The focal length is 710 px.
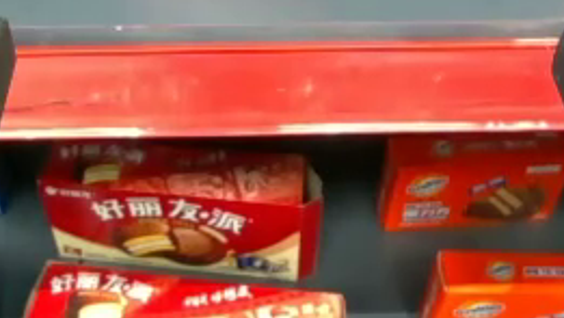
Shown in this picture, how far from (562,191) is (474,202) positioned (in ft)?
0.37

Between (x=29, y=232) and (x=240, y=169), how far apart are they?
0.786 ft

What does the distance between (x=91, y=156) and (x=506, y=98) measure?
0.40 meters

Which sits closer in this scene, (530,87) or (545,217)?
(530,87)

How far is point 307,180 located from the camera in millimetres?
640

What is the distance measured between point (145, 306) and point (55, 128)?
0.26 meters

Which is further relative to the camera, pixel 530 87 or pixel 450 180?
pixel 450 180

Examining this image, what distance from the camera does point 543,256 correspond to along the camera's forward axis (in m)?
0.62

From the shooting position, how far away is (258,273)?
2.235 feet

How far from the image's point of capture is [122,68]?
0.32 m

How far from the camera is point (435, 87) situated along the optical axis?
1.102 feet

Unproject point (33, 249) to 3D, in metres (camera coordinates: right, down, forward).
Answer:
(-0.247, 0.089, 0.698)

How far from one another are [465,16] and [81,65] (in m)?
0.18

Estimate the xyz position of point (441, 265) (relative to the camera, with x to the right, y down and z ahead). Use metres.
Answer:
(0.133, 0.087, 0.618)

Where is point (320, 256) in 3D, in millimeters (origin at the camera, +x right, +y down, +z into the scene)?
(36, 94, 715)

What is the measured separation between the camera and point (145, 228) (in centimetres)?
64.1

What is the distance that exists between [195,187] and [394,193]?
0.685ft

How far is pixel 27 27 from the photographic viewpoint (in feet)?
1.06

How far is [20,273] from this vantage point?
68.5cm

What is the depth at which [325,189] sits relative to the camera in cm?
75.6
